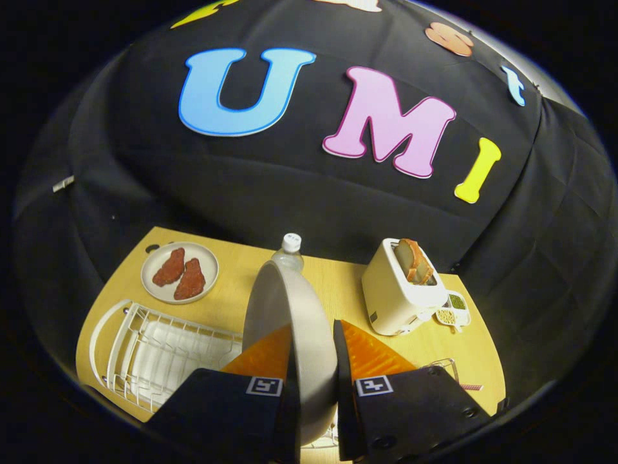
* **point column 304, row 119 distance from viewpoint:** 43.1 centimeters
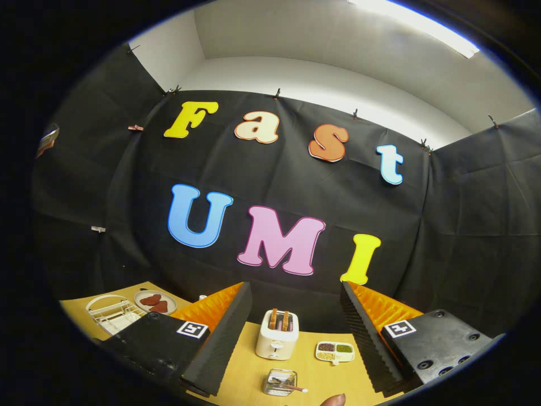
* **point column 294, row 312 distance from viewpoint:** 72.5 centimeters
